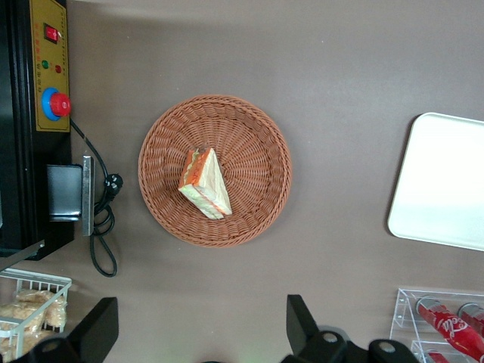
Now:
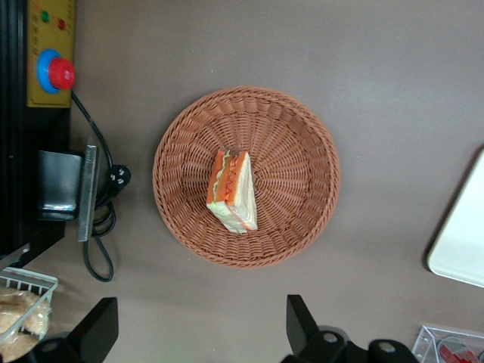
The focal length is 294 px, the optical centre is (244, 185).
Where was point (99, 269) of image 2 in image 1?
[104, 266]
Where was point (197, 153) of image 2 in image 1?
[174, 156]
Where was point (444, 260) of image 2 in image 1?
[403, 223]
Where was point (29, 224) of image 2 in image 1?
[43, 225]
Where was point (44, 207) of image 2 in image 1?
[54, 213]
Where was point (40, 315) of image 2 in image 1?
[58, 309]
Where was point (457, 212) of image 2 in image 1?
[405, 178]
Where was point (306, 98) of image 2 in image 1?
[256, 99]
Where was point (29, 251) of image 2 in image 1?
[44, 246]
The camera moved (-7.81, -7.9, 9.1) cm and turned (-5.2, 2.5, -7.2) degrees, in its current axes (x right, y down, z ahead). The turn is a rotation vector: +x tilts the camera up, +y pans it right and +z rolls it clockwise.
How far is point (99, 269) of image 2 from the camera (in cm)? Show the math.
In image 1: (104, 266)
Lens distortion: small
With the camera's turn undone = (104, 266) rotated by (5.2, -2.5, 7.2) degrees = (83, 221)
Shift in y = 221 - 269 = -48 px
Pixels from centre = 221 - 185 = 36 px
Depth = (focal length * move down - pixels from centre * move ahead) / shift = (294 * (-7.9) - 36 * 9.1) / (-48) = (-2322.6 - 327.6) / (-48) = -2650.2 / (-48) = 55.2 cm
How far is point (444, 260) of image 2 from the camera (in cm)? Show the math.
In image 1: (403, 223)
Lens distortion: small
With the camera's turn undone = (403, 223) rotated by (5.2, -2.5, 7.2) degrees = (381, 214)
Shift in x = 381 - 444 = -63 px
Pixels from centre = 381 - 244 = 137 px
Depth = (focal length * move right - pixels from centre * move ahead) / shift = (294 * (-7.81) - 137 * 9.1) / (-63) = (-2296.14 - 1246.7) / (-63) = -3542.84 / (-63) = 56.2 cm
